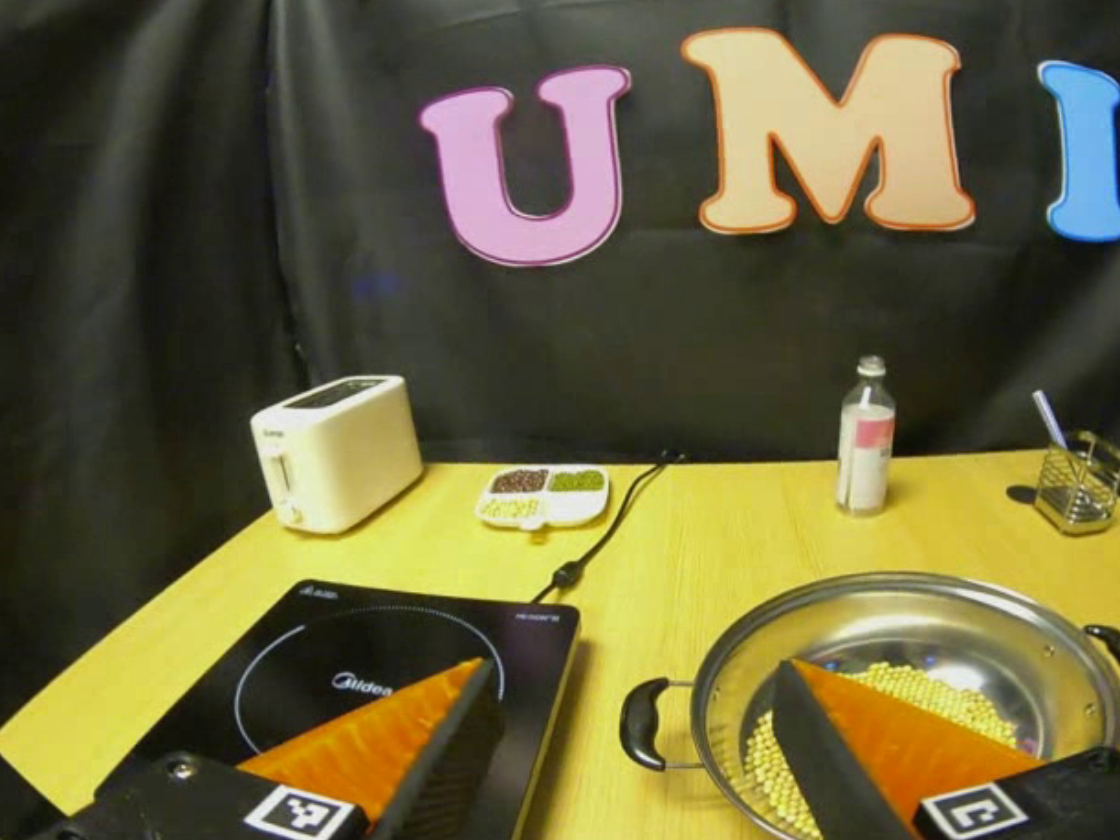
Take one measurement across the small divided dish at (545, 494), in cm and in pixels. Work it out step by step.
Actual size ≈ 15.8 cm
Edges: (479, 500), (607, 495)
Apparent size = √((607 - 479)² + (500 - 495)²) = 128 px
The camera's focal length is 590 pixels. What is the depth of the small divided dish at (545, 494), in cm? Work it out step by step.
Depth = focal length · actual size / apparent size = 590 · 15.8 / 128 = 72.8 cm
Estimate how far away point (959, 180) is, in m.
0.59
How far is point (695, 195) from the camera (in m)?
0.68
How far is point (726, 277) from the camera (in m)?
0.71
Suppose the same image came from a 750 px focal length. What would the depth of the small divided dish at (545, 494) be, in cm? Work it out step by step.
Depth = focal length · actual size / apparent size = 750 · 15.8 / 128 = 92.6 cm
